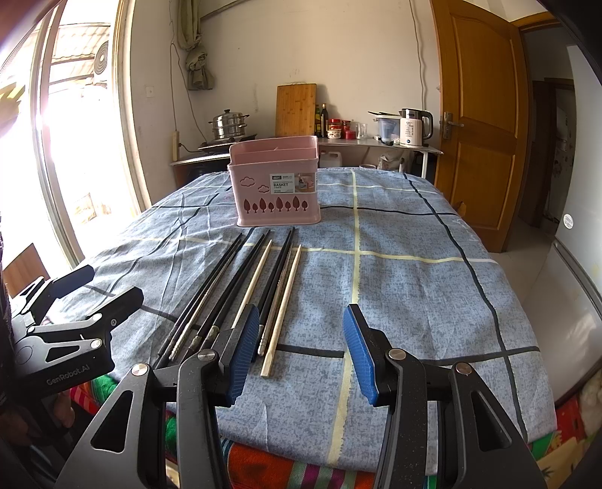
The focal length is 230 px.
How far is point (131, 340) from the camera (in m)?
0.19
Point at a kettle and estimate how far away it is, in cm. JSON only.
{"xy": [412, 128], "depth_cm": 106.5}
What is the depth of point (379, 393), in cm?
6.3
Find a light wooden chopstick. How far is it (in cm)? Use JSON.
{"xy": [268, 360], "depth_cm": 17.8}
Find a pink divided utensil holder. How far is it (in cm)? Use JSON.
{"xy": [272, 173], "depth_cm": 34.8}
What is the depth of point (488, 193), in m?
1.20
